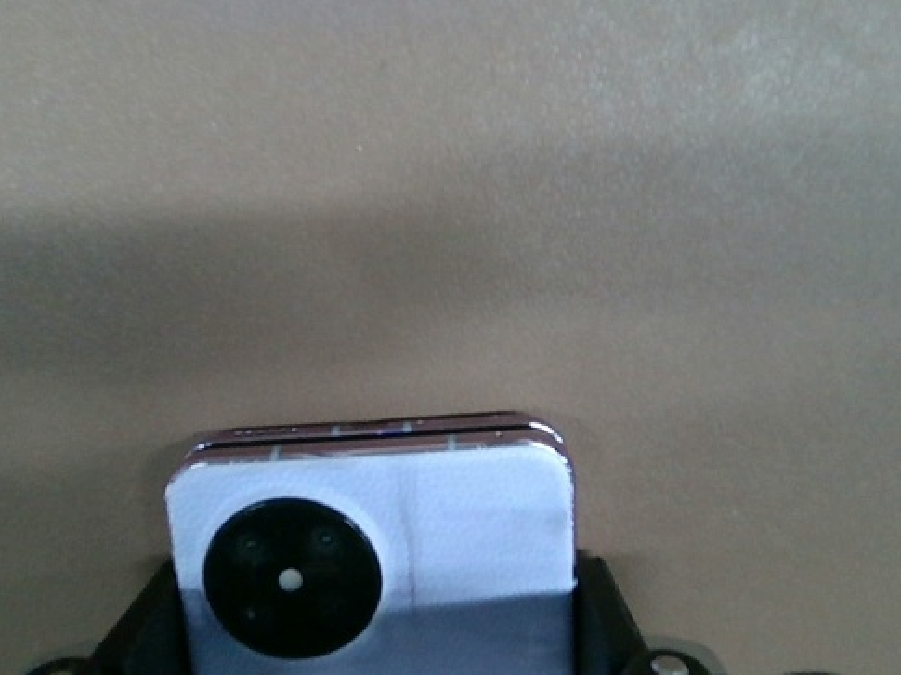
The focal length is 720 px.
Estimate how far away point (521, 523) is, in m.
0.13
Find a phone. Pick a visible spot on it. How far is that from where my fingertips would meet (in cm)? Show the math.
Where the fingertips would meet: at (386, 579), depth: about 16.4 cm
Phone: at (381, 584), depth: about 12.7 cm
Ahead = object depth - fingertip depth = 12.7 - 16.4 = -3.7 cm
Right of the fingertips: about 0.2 cm
Down from the fingertips: about -1.3 cm
Total distance = sqrt(ahead^2 + right^2 + down^2) = sqrt((-3.7)^2 + 0.2^2 + (-1.3)^2) = 3.9 cm
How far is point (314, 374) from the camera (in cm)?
13.6
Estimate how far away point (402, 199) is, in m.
0.13
